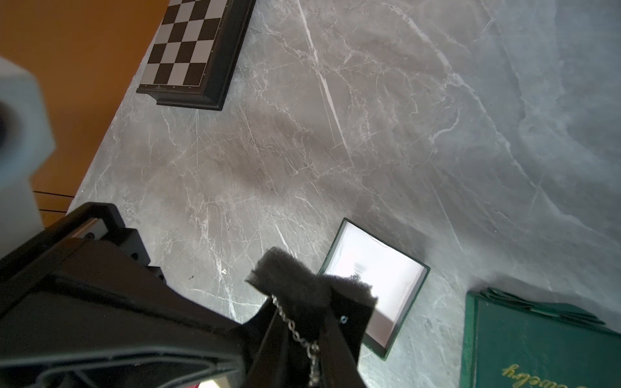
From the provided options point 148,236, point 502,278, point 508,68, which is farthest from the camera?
point 148,236

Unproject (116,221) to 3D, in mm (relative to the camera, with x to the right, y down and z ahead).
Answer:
(-109, 17, 126)

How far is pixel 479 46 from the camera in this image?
0.748 ft

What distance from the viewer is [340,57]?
285mm

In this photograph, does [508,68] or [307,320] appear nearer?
[307,320]

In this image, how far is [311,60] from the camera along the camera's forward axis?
0.983ft

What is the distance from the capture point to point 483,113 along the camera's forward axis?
0.215m

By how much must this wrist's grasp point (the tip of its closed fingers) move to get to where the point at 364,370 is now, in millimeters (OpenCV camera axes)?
(57, 112, 114)

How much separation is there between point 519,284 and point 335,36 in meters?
0.321

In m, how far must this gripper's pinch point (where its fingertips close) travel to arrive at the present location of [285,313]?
0.020

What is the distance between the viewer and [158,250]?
330 millimetres

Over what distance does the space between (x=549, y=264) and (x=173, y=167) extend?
1.499 feet

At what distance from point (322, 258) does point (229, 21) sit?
345mm

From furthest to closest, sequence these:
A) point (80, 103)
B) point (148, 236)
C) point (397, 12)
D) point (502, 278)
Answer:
point (80, 103), point (148, 236), point (397, 12), point (502, 278)

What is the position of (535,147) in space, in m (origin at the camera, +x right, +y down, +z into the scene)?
(0.209, -0.035, 0.195)

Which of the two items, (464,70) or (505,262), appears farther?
(464,70)

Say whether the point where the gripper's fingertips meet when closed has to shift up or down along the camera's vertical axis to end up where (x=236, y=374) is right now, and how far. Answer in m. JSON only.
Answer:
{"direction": "down", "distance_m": 0.023}

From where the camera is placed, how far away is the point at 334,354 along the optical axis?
66 mm

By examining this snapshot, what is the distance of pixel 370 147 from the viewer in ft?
0.812

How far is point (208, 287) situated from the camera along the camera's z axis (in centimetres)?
28.6

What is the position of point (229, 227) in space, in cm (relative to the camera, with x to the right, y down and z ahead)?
(-10.0, 4.8, 29.3)

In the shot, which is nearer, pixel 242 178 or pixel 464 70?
pixel 464 70

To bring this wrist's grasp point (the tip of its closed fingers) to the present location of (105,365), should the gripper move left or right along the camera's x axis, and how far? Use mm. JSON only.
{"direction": "left", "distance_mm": 68}

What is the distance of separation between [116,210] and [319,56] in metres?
0.281

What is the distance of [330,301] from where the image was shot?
8.3 centimetres

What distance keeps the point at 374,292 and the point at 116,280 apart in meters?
0.205

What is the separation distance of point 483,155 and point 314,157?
0.171 m
